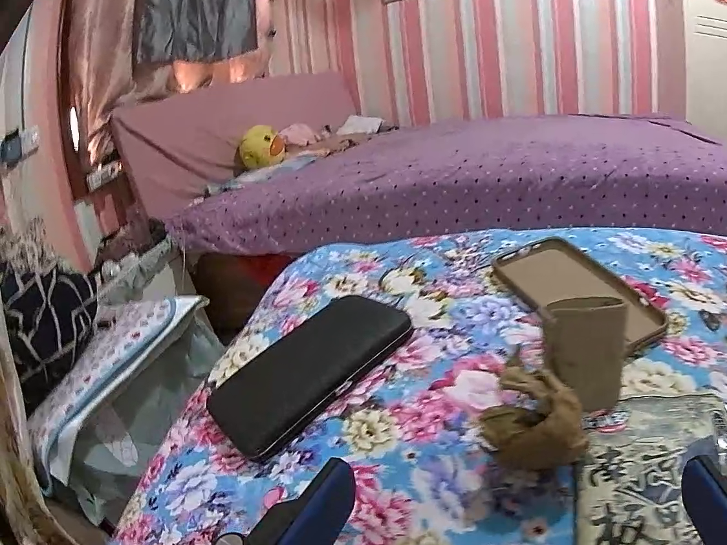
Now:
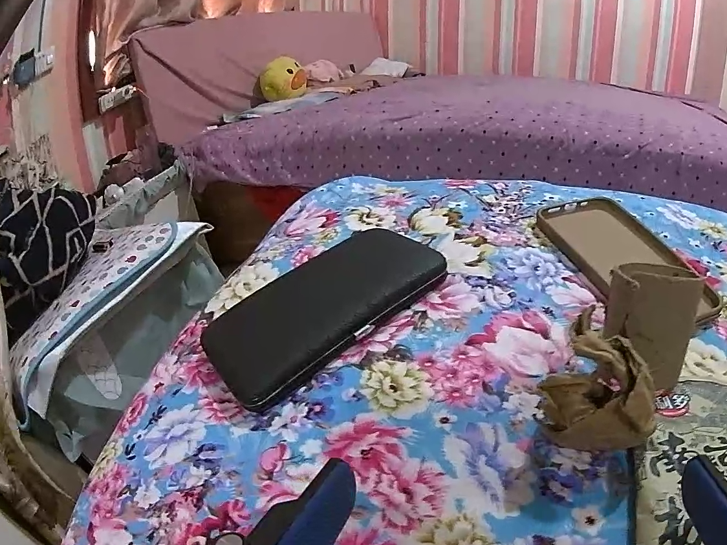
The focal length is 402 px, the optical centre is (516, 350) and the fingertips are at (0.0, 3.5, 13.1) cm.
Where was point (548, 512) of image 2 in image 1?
[500, 525]
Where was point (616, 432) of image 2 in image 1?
[548, 451]
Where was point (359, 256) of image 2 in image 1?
[335, 322]
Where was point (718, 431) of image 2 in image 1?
[658, 440]
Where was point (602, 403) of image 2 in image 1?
[532, 427]
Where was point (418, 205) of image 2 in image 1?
[388, 267]
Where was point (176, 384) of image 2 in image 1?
[189, 444]
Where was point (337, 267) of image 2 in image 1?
[317, 333]
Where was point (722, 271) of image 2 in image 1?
[671, 289]
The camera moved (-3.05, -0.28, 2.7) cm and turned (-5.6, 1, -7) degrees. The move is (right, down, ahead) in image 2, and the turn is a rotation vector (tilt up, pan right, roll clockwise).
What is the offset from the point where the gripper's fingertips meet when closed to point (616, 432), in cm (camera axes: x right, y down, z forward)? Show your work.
Same point in image 1: (548, 451)
Lens distortion: small
With the camera's turn undone = (548, 451) rotated by (5.6, -1, 7) degrees = (530, 413)
Shift in x = 530 − 616 = -86 px
Pixels from centre = 530 − 516 = 14 px
Depth = (focal length × move right − pixels from centre × move ahead) ÷ shift = (402 × (-3.05) − 14 × 2.7) ÷ (-86) = (-1226.1 − 37.8) ÷ (-86) = -1263.9 ÷ (-86) = 14.7 cm
Right of the camera ≈ 3.9 cm
Down from the camera ≈ 3.2 cm
From the fingertips = (right, down, depth) − fingertips = (3.9, 3.2, 14.7) − (0.0, 3.5, 13.1) = (3.9, -0.3, 1.6) cm
Would the fingertips close on that exact spot? no
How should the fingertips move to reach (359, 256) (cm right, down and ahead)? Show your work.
Same point in image 1: (335, 322)
Lens distortion: too large to triangulate
Depth ≈ 24.0 cm
Right of the camera ≈ -10.1 cm
Down from the camera ≈ -6.1 cm
From the fingertips = (right, down, depth) − fingertips = (-10.1, -6.1, 24.0) − (0.0, 3.5, 13.1) = (-10.1, -9.6, 10.9) cm
Would the fingertips close on that exact spot? no
